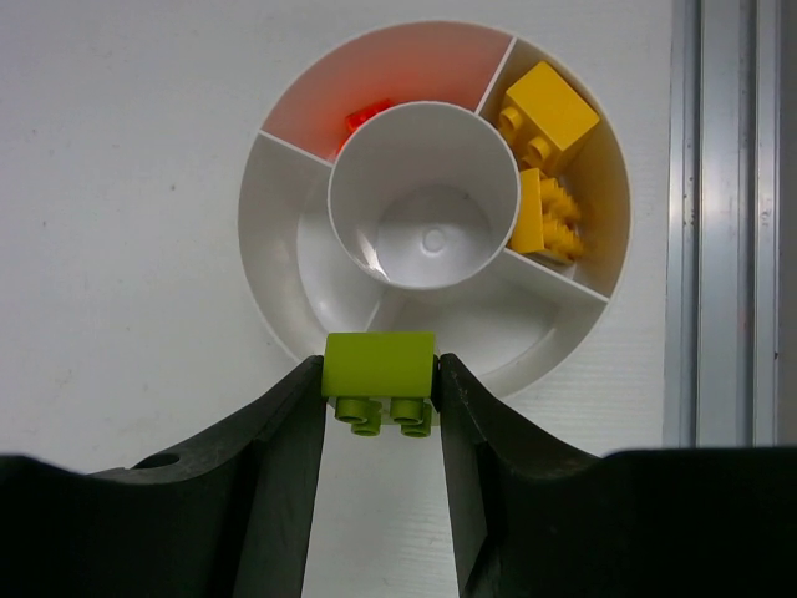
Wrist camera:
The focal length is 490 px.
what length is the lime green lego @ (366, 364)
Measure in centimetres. 3.0 centimetres
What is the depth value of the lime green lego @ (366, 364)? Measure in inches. 5.3 inches
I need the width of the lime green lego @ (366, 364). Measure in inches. 0.7 inches
